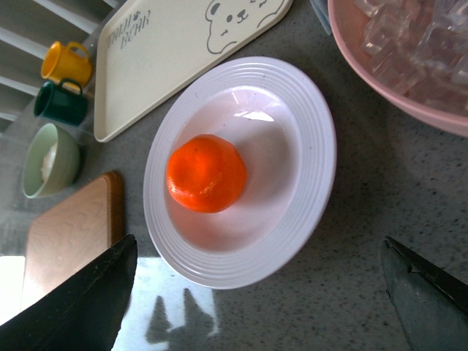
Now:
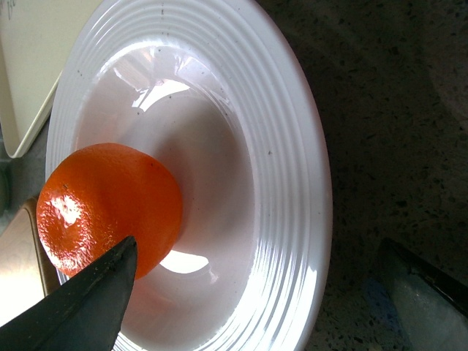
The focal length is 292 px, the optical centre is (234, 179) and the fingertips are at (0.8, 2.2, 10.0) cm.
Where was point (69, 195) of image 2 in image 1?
[197, 155]
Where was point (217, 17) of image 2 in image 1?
[295, 86]
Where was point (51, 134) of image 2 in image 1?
[162, 126]
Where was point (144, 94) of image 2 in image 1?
[232, 115]
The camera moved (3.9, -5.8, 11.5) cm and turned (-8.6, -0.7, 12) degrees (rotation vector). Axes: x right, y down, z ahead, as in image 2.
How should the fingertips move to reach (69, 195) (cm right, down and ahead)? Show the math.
In image 1: (197, 155)
Lens distortion: small
With the camera's turn undone = (197, 155) rotated by (8.6, 0.7, -12) degrees = (191, 119)
Disparity in x = 191 - 69 = 122 px
Pixels from centre = 191 - 234 = -43 px
Depth = (focal length * move right - pixels from centre * move ahead) / disparity = (292 * 3.9 - (-43) * 11.5) / 122 = (1138.8 - (-494.5)) / 122 = 1633.3 / 122 = 13.4 cm
Right of the camera = (x - centre x) * depth / focal length = (69 - 234) * 13.4 / 292 = -7.6 cm
Down from the camera = (y - centre y) * depth / focal length = (195 - 179) * 13.4 / 292 = 0.7 cm
From the fingertips = (right, down, depth) - fingertips = (-7.6, 0.7, 13.4) - (0.8, 2.2, 10.0) = (-8.4, -1.5, 3.4) cm
Between the fingers? no
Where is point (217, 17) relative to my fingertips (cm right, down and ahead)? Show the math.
In image 1: (295, 86)
Lens distortion: small
With the camera's turn undone = (295, 86) rotated by (8.6, 0.7, -12) degrees = (276, 23)
Disparity in x = 276 - 217 = 59 px
Pixels from centre = 276 - 234 = 42 px
Depth = (focal length * move right - pixels from centre * move ahead) / disparity = (292 * 3.9 - 42 * 11.5) / 59 = (1138.8 - 483) / 59 = 655.8 / 59 = 11.1 cm
Right of the camera = (x - centre x) * depth / focal length = (217 - 234) * 11.1 / 292 = -0.6 cm
Down from the camera = (y - centre y) * depth / focal length = (17 - 179) * 11.1 / 292 = -6.2 cm
From the fingertips = (right, down, depth) - fingertips = (-0.6, -6.2, 11.1) - (0.8, 2.2, 10.0) = (-1.4, -8.4, 1.1) cm
Between the fingers? no
